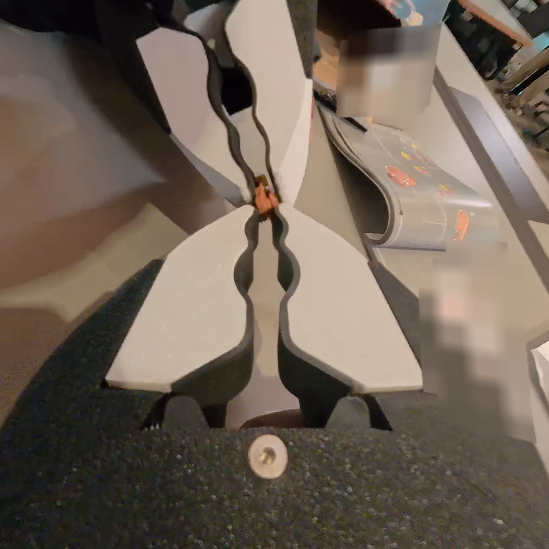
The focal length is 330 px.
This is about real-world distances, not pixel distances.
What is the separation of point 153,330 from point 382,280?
2.36 inches

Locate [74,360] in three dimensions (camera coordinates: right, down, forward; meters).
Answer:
(-0.041, 0.017, 0.069)

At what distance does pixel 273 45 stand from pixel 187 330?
116 millimetres

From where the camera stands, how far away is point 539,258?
394 millimetres

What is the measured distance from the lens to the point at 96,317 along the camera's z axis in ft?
0.253

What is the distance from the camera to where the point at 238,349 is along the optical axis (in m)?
0.073

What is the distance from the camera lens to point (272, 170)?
135mm

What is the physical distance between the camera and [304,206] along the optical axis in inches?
9.79

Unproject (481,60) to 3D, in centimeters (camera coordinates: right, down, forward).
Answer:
(151.6, -157.5, 225.3)

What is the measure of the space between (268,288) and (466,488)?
16.0cm

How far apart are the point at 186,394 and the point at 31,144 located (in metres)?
0.183

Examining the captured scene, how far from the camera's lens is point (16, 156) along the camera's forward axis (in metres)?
0.164

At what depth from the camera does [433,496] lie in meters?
0.051

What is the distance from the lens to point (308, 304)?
0.083m

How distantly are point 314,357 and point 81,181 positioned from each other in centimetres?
17.2

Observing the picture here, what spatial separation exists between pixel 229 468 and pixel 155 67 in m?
0.145

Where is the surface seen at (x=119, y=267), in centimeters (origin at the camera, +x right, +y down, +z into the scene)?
(-8.1, -0.4, 16.9)

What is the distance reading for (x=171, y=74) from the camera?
128 mm
